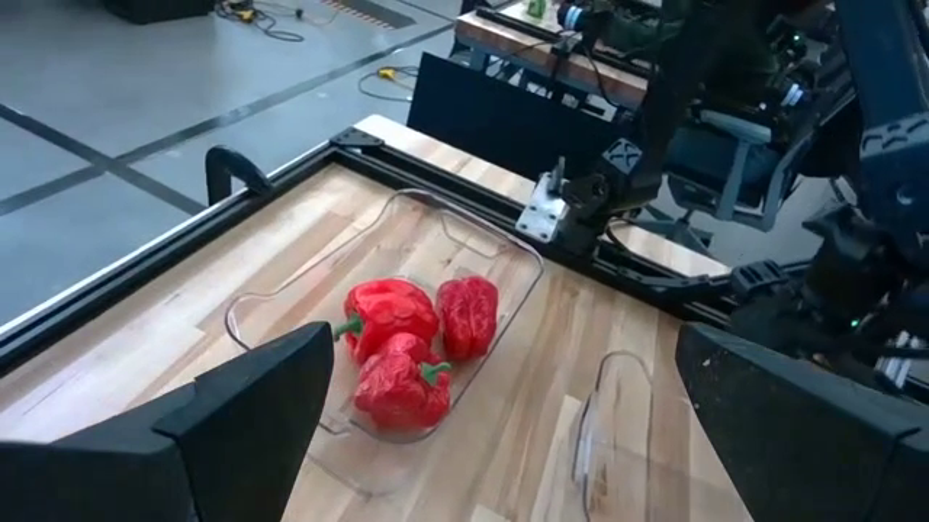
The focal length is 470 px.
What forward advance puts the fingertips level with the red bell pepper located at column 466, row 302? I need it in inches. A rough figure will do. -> 12 in.
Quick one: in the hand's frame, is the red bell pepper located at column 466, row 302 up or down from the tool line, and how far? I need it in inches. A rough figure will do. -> Down by 5 in.
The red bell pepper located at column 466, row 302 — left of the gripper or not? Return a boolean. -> True
